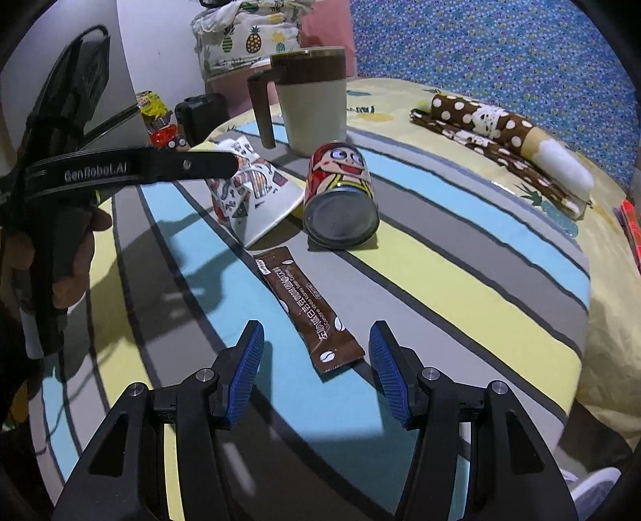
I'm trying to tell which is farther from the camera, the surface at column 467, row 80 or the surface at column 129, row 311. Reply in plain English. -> The more distant is the surface at column 467, row 80.
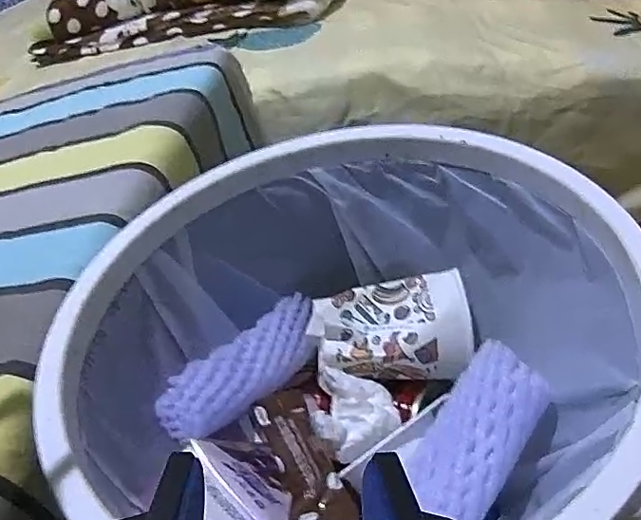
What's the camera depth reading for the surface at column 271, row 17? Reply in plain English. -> Roughly 71.8 cm.
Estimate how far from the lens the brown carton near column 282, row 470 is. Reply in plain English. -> Roughly 23.2 cm.
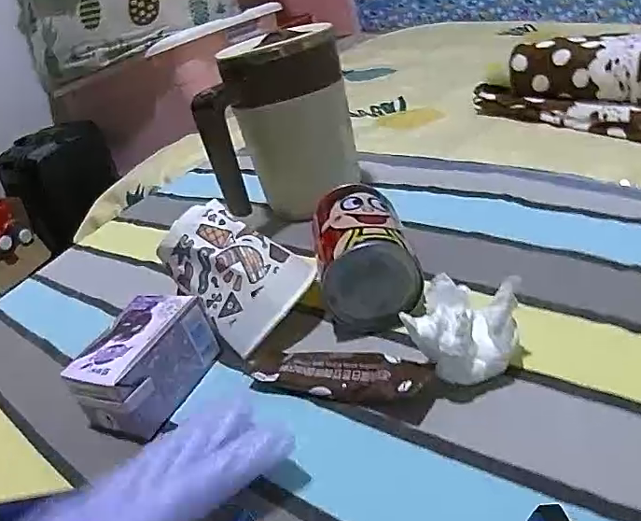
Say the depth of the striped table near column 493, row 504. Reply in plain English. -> It's roughly 18.4 cm from the lens.
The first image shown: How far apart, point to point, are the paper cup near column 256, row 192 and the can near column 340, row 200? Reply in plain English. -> Just about 6.2 cm.
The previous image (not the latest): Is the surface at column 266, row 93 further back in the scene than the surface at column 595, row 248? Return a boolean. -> True
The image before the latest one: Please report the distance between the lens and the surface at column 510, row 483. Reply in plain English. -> 19.7 cm, roughly.
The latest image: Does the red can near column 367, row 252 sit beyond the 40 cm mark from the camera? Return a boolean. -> False
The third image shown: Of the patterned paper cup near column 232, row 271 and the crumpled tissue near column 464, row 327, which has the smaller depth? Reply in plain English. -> The crumpled tissue is in front.
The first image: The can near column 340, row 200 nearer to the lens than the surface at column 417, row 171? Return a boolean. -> True
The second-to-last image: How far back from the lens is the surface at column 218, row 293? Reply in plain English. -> That's 30.7 cm.
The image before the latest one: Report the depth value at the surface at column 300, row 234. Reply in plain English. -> The surface at column 300, row 234 sits about 31.6 cm away.
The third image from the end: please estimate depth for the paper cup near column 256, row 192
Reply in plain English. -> That's 16.8 cm.
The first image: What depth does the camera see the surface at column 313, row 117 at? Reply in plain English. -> I'd say 23.7 cm.
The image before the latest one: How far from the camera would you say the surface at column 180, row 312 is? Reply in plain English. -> I'd estimate 28.8 cm.
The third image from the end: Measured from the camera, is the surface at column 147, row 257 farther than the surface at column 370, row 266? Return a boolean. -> True
